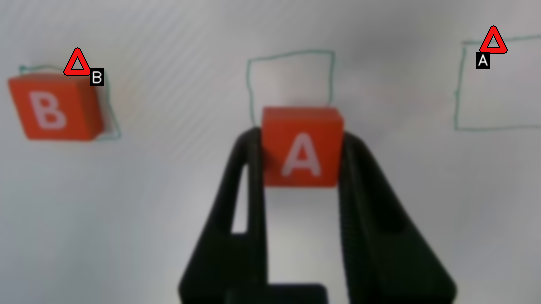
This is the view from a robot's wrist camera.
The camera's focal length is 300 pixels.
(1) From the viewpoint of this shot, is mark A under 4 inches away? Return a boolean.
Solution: false
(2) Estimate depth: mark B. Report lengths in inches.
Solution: 5.5
